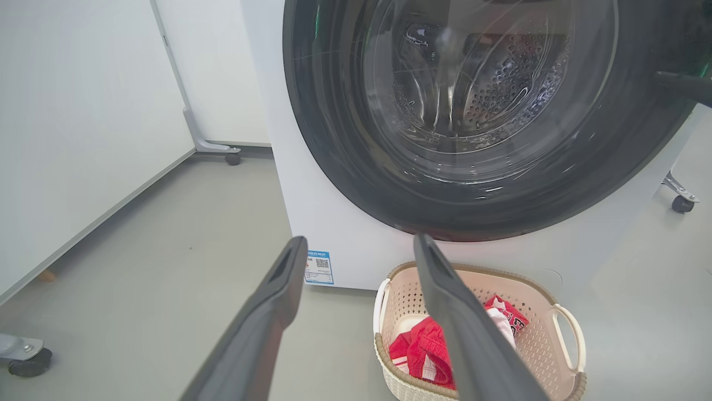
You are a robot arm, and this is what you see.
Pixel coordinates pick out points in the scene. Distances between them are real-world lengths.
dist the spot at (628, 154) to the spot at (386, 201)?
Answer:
Approximately 31.1 cm.
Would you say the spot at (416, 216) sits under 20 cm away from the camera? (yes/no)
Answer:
No
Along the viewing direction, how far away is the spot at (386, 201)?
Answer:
The depth is 42.5 cm.
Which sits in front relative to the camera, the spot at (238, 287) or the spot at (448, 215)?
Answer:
The spot at (448, 215) sits closer.
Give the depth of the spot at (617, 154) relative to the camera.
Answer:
Around 32.8 cm.
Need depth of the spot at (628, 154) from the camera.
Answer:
The spot at (628, 154) sits about 32.3 cm away.
